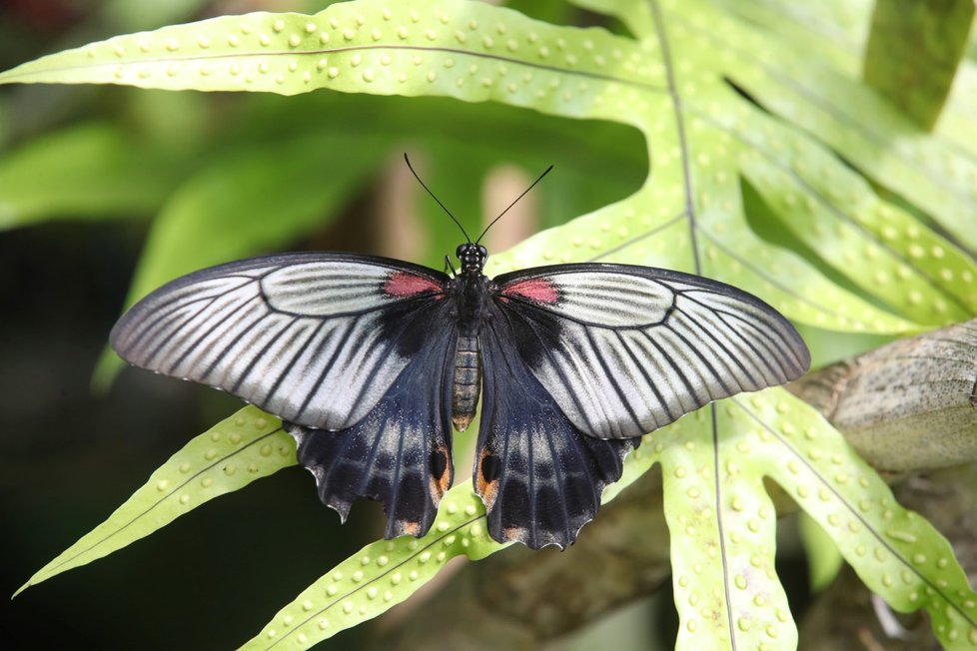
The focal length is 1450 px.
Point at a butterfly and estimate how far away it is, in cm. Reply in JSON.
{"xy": [455, 352], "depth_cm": 27.1}
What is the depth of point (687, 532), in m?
0.25
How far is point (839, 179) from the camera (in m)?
0.30
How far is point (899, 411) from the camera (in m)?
0.26
